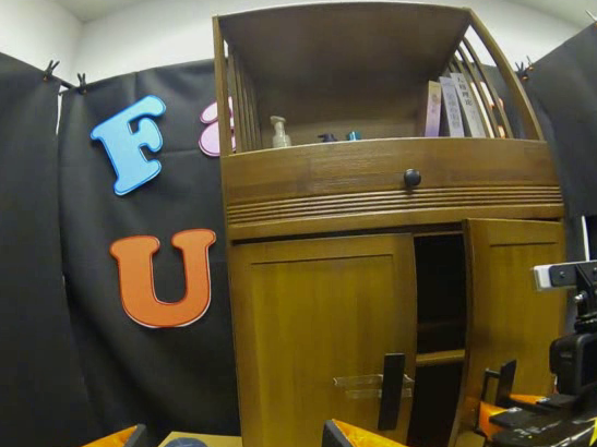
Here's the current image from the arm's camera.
Input: Taking depth into account, what's the distance between the spot at 183,281 and the spot at 377,398?
Options: 0.389 metres | 0.618 metres
Output: 0.618 metres
Input: Tell me the distance from the viewpoint to the spot at 183,281.
Options: 0.885 metres | 1.392 metres
Output: 0.885 metres
Input: Along the viewing direction, how far away is the spot at 391,219?
Options: 0.870 metres | 1.531 metres | 0.494 metres
Output: 0.494 metres
